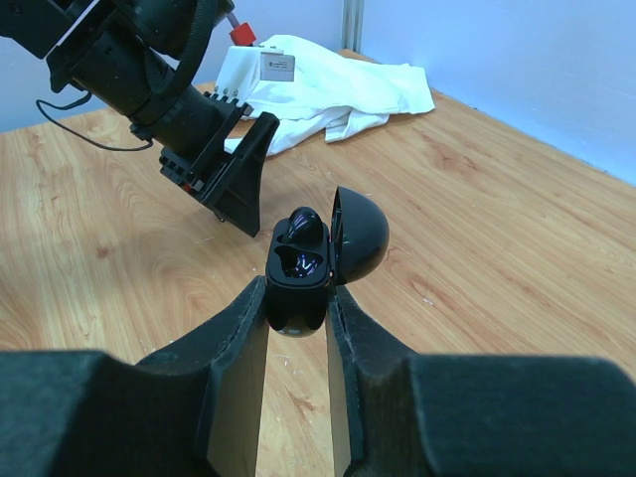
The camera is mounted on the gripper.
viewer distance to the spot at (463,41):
64.7 cm
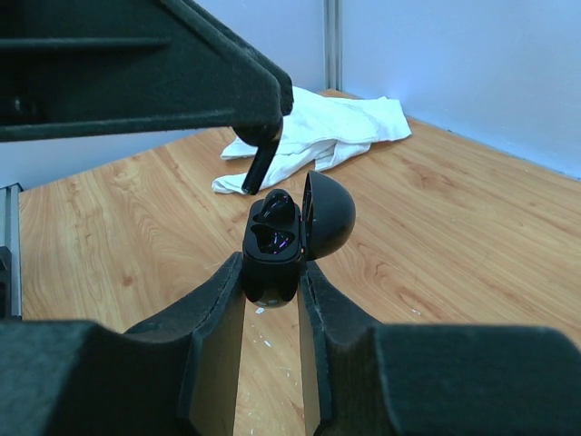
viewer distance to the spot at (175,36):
9.5 cm
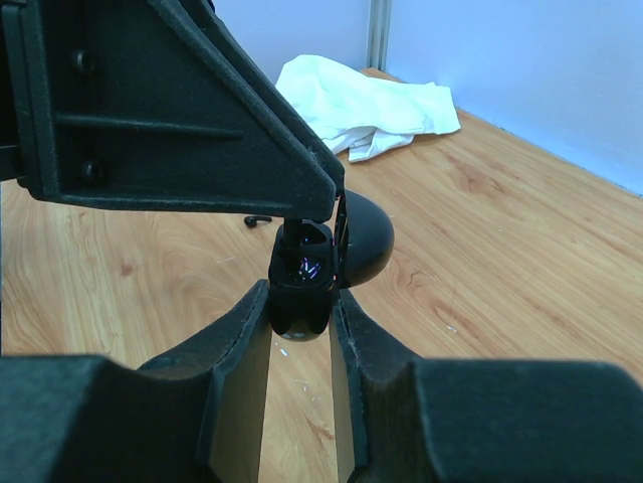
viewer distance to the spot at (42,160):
10.4 cm
